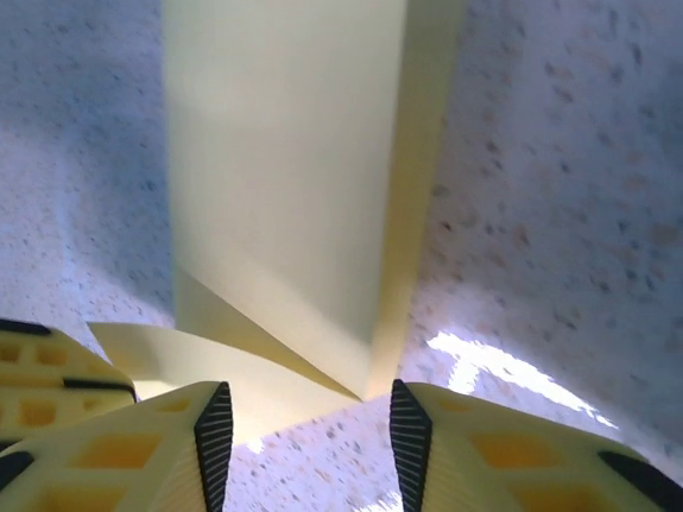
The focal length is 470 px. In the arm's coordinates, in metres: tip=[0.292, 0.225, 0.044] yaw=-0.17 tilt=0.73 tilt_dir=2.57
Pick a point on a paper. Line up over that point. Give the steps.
Paper: at (309, 69)
Where the gripper would land: (400, 342)
Offset right in the image ≈ -0.024 m
Offset up in the image ≈ 0.069 m
Image right, in the arm's axes = (cos(yaw), sin(yaw)) = (cos(-0.17), sin(-0.17)) = (0.986, -0.169)
Image up, in the arm's axes = (-sin(yaw), cos(yaw)) = (0.169, 0.986)
Move = offset right * image right + offset up * image up = -0.024 * (0.986, -0.169) + 0.069 * (0.169, 0.986) = (-0.012, 0.072) m
Goal = tip + move = (0.292, 0.225) + (-0.012, 0.072) = (0.280, 0.297) m
Length of the move = sqrt((-0.012)^2 + 0.072^2) = 0.073 m
Lined up already (within 0.02 m)? 0.073 >= 0.02, so no
